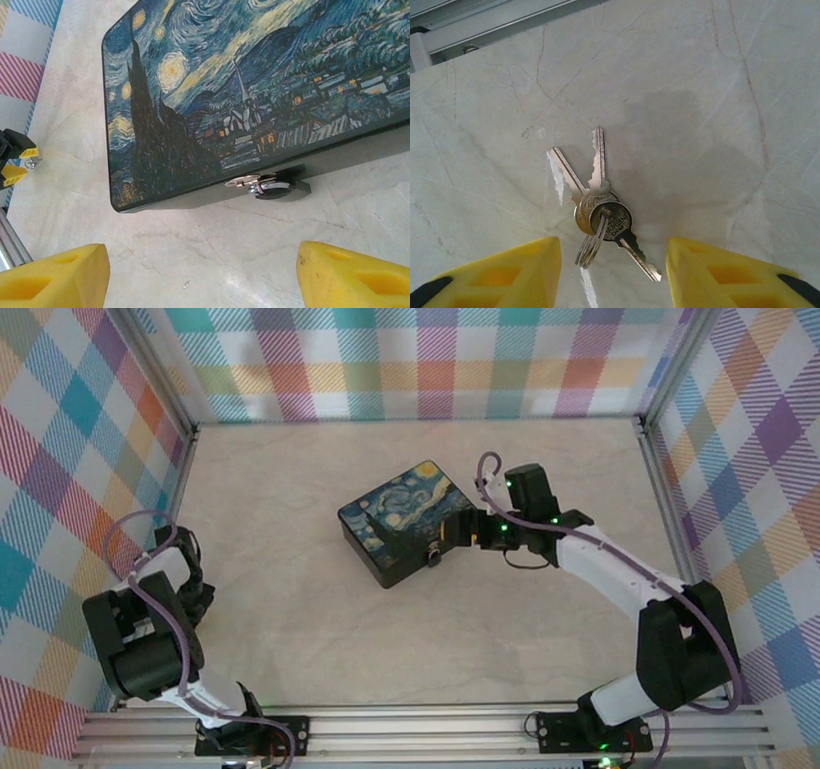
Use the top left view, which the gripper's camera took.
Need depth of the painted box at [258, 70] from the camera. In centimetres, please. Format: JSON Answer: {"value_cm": 16.1}
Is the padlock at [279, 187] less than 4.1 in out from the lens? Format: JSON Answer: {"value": false}
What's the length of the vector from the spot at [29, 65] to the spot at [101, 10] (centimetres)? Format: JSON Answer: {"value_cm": 27.1}
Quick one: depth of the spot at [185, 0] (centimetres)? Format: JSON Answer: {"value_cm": 20.7}
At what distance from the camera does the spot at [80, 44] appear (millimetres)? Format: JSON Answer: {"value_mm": 499}
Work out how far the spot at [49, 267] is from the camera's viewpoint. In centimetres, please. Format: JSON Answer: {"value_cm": 7.4}
